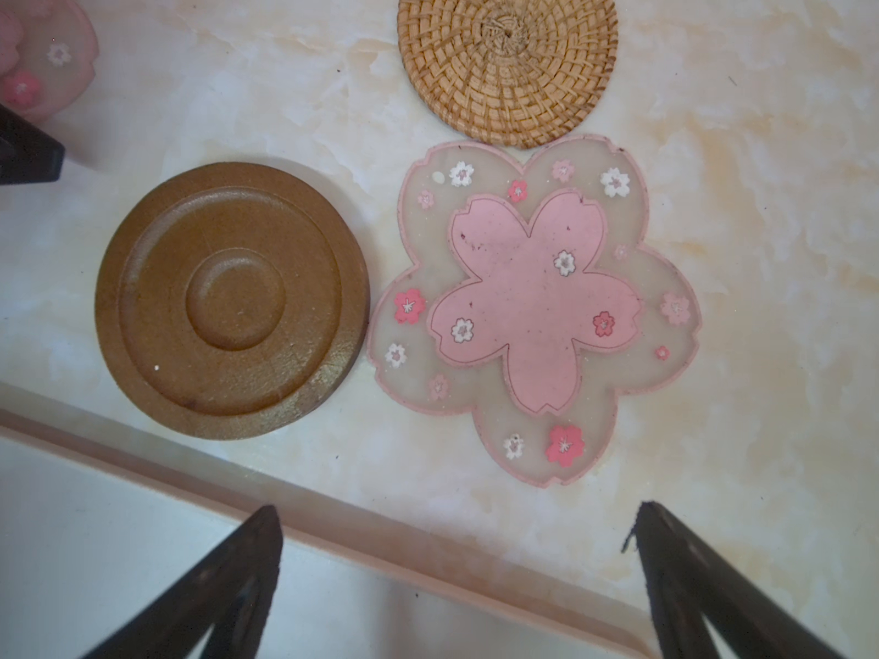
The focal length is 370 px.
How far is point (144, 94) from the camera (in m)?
0.170
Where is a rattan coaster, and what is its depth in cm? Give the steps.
Location: (510, 65)
Opposite edges: (408, 74), (610, 74)
Size in pixels = 610 - 408 = 202 px
True size: about 9.8 cm
Depth = focal length * true size / size in pixels = 370 * 9.8 / 202 = 18.0 cm
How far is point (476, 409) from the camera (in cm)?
16.7
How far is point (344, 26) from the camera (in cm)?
18.0
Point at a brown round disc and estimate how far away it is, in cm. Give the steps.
Location: (231, 298)
Opposite edges: (101, 349), (360, 252)
Size in pixels = sqrt((360 - 101)^2 + (349 - 252)^2) = 277 px
True size: about 11.1 cm
Depth = focal length * true size / size in pixels = 370 * 11.1 / 277 = 14.8 cm
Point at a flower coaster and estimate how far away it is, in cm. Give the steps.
Location: (535, 317)
Opposite edges: (399, 203), (672, 379)
Size in pixels = sqrt((672 - 399)^2 + (379 - 203)^2) = 325 px
True size: about 15.0 cm
Depth = focal length * true size / size in pixels = 370 * 15.0 / 325 = 17.1 cm
